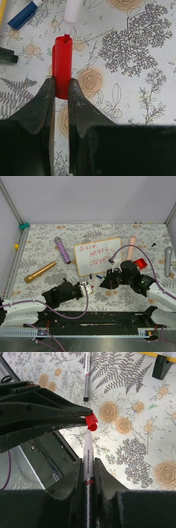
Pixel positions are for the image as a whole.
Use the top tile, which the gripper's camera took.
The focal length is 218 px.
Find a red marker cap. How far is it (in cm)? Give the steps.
Pixel: (62, 62)
Edge pixels: (60, 98), (63, 36)
Apparent size = sqrt((63 - 60)**2 + (98 - 36)**2) = 62 px
Actual size ~ 3.8 cm
Depth = focal length * actual size / apparent size = 218 * 3.8 / 62 = 13.4 cm
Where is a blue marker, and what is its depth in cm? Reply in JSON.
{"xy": [34, 6], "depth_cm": 26.5}
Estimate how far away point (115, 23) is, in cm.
23.5
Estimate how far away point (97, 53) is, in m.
0.233
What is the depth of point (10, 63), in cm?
26.4
